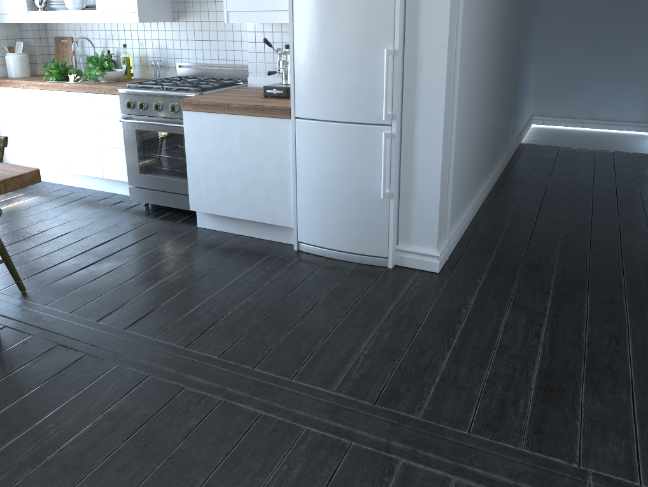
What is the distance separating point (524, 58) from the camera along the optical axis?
5.67 metres

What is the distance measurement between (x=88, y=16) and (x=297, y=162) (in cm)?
225

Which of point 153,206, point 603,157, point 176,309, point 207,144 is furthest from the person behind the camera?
point 603,157

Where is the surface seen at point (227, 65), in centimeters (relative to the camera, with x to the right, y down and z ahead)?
(-73, -135, 414)

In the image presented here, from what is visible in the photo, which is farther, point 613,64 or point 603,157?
point 613,64

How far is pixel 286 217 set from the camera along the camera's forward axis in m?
3.39

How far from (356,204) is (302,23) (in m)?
1.02

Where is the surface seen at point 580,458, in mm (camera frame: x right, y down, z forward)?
(826, 685, 1898)

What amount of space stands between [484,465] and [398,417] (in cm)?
33

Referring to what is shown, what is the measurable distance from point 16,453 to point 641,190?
14.9 feet

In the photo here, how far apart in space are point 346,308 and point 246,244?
100cm

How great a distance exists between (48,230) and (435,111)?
105 inches

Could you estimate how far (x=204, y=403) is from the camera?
84.8 inches

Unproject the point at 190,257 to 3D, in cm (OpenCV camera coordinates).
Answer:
(-79, 8, 335)

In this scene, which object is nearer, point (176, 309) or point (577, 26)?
point (176, 309)

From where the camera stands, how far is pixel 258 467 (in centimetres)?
187

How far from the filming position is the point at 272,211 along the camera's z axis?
3.42 m

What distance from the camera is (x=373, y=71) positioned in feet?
9.23

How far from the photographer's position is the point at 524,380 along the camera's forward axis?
2264 mm

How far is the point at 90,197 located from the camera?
14.5 feet

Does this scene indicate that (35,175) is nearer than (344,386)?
No

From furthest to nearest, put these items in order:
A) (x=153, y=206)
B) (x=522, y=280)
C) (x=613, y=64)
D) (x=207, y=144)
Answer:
(x=613, y=64) → (x=153, y=206) → (x=207, y=144) → (x=522, y=280)

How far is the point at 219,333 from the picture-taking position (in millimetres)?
2590
